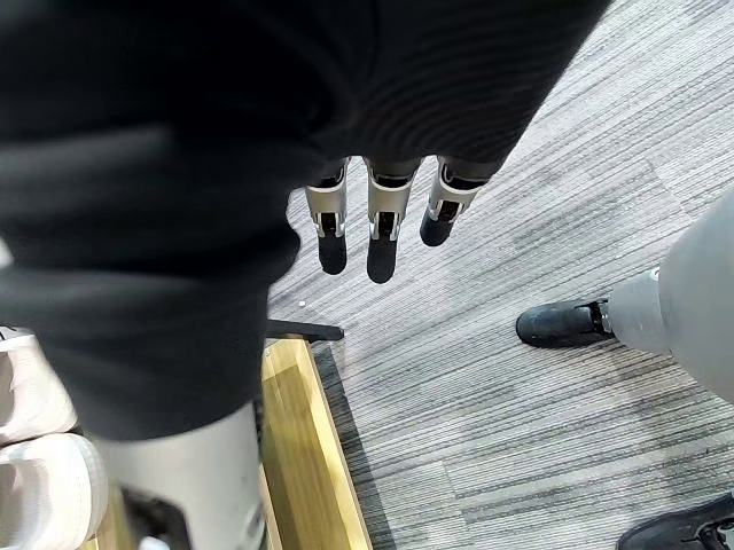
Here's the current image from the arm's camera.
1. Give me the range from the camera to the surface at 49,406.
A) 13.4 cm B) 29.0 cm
B
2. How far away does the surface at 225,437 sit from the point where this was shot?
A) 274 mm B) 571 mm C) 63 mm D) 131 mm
C
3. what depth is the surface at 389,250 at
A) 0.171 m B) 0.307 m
A
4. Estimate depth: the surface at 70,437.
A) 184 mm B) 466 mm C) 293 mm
C
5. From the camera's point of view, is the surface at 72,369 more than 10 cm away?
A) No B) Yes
A
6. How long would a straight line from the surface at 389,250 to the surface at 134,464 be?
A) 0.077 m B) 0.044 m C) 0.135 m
C
